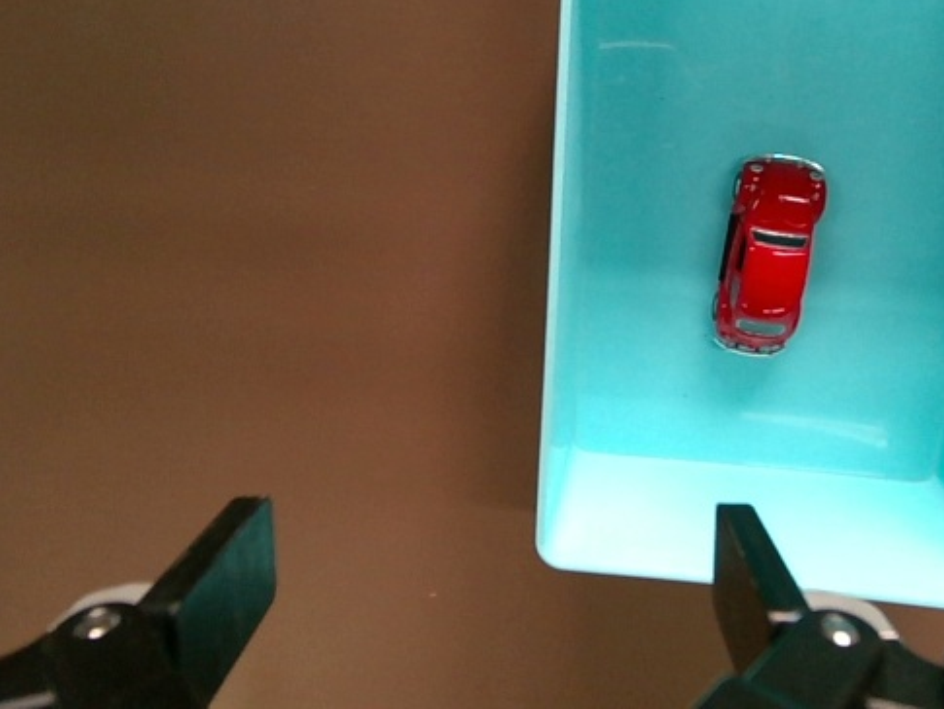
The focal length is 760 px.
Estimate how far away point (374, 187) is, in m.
0.42
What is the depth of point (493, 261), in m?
0.42
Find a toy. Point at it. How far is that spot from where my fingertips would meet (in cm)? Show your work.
Where the fingertips would meet: pixel (500, 518), depth ≈ 16.4 cm
Toy: pixel (765, 254), depth ≈ 35.6 cm
Ahead = object depth - fingertip depth = 35.6 - 16.4 = 19.2 cm
Right of the fingertips ≈ 11.3 cm
Down from the fingertips ≈ -5.5 cm
Total distance = √(ahead² + right² + down²) = √(19.2² + 11.3² + (-5.5)²) = 22.9 cm
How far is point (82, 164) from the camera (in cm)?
42.6
